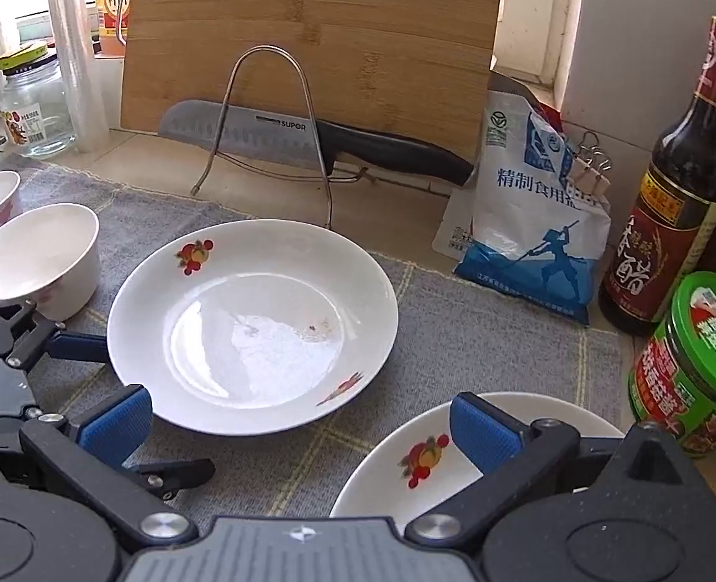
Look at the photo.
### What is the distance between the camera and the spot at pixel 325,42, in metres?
That's 0.346 m.

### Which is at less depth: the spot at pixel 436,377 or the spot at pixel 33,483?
The closer one is the spot at pixel 33,483.

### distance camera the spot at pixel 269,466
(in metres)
Close to 0.237 m.

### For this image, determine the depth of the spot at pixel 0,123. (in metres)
Looks like 0.591 m.

